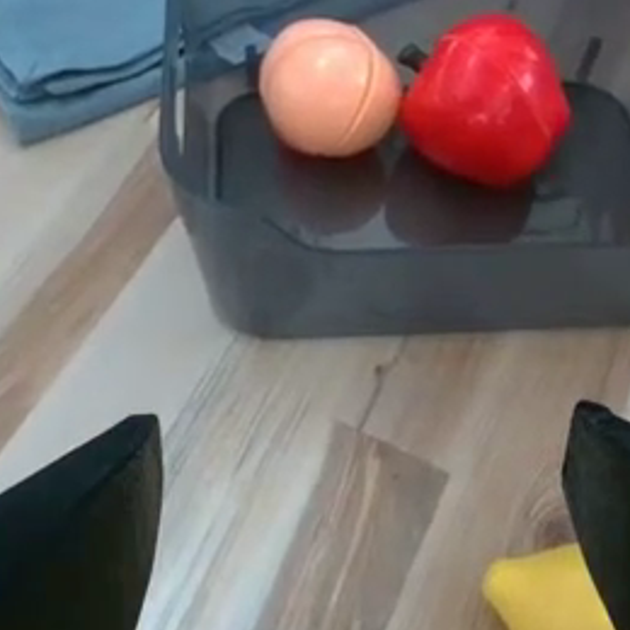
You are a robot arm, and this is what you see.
* **the red pepper span across:** 5.7 cm
* **the red pepper distance from lens:** 27.1 cm
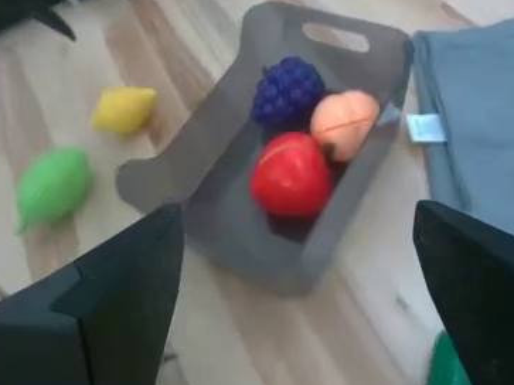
* **the red fruit at pixel column 290, row 186 span across:** 5.4 cm
* **the green fruit at pixel column 54, row 181 distance from lens:** 36.4 cm
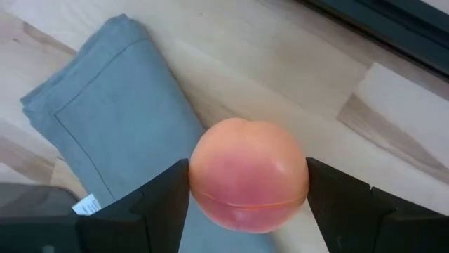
* **the round peach-coloured toy fruit span across:** 4.8 cm
* **the grey-blue cloth distance from lens:** 15.9 cm
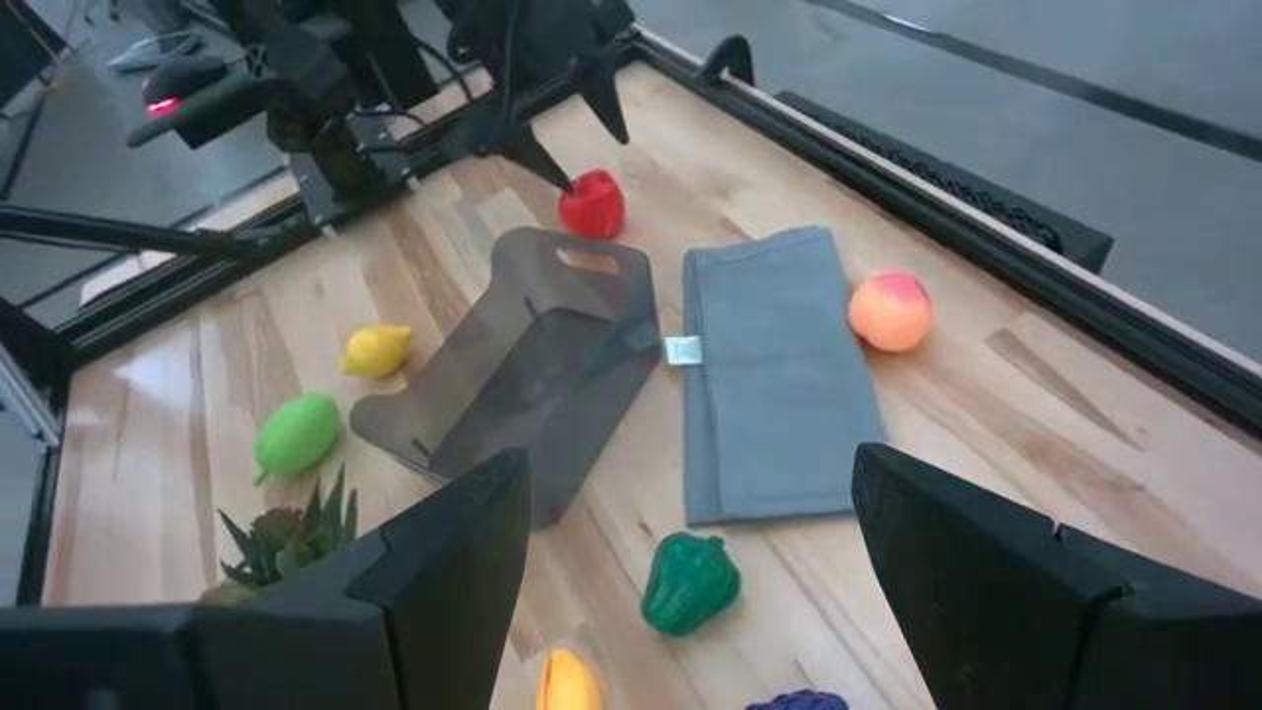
* **the yellow lemon at pixel column 375, row 355 span across:** 4.8 cm
* **the yellow lemon at pixel column 375, row 355 distance from lens:** 51.9 cm
